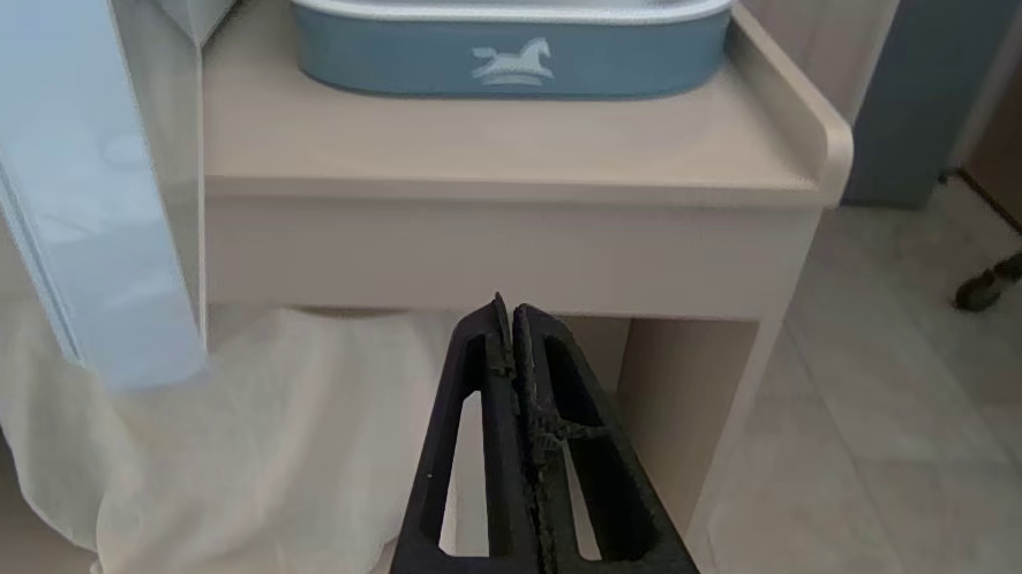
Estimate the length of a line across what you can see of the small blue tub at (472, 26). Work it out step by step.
Real size ~ 30.4 cm
Endpoints: (298, 26), (727, 26)
Size in the image = 727 - 298 = 429 px
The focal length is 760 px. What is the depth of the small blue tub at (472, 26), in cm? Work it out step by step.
Distance from the camera = focal length * real size / size in the image = 760 * 30.4 / 429 = 53.9 cm
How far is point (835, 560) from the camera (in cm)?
127.6
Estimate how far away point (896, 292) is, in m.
1.76
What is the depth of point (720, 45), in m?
0.55
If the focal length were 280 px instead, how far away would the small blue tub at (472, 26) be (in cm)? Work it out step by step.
Distance from the camera = focal length * real size / size in the image = 280 * 30.4 / 429 = 19.8 cm
